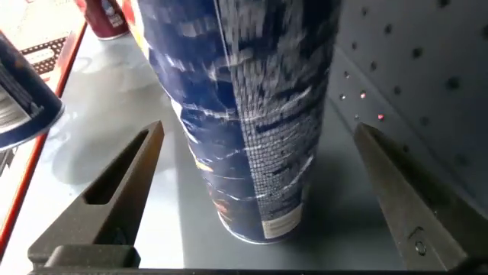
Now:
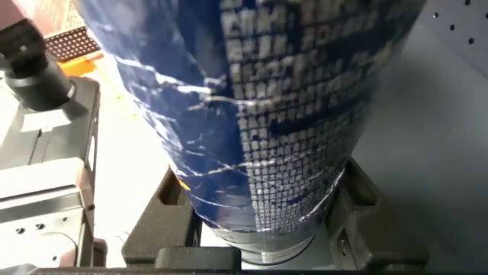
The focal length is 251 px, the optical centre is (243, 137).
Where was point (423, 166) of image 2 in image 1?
hidden
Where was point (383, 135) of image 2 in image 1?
hidden
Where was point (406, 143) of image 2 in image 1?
hidden
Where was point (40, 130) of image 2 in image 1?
out of view
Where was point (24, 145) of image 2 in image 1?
out of view
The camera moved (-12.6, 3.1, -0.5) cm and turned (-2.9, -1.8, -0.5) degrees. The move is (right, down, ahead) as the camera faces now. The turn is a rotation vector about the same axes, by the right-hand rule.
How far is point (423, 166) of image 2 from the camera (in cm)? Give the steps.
Match in image 1: hidden, so can't triangulate
Depth ~ 20.8 cm
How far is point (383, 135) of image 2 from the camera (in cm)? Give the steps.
Match in image 1: hidden, so can't triangulate
Depth ~ 23.0 cm
